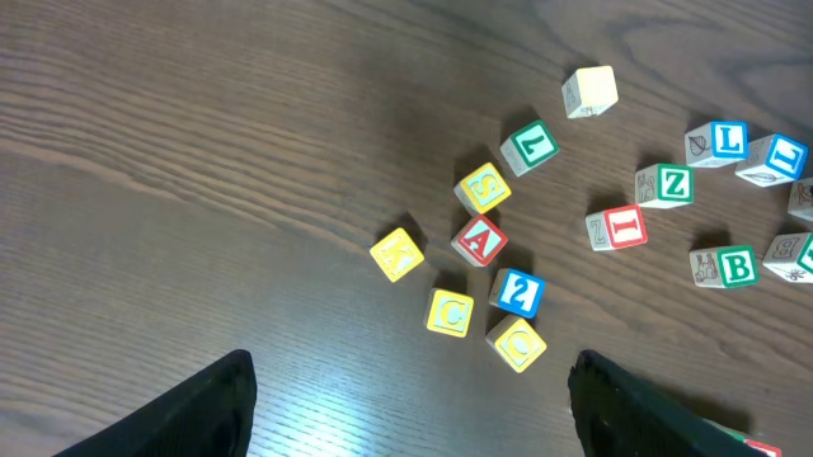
In the image, which direction should the yellow cube at (396, 254) be nudged to increase its distance from the block at (588, 89), left or right?
Answer:
Left.
Suppose someone exchanges the positions of the yellow cube at (396, 254) and the block at (588, 89); where would the block at (588, 89) sit relative to the yellow cube at (396, 254) in the photo, left or right?
Answer:
Left.
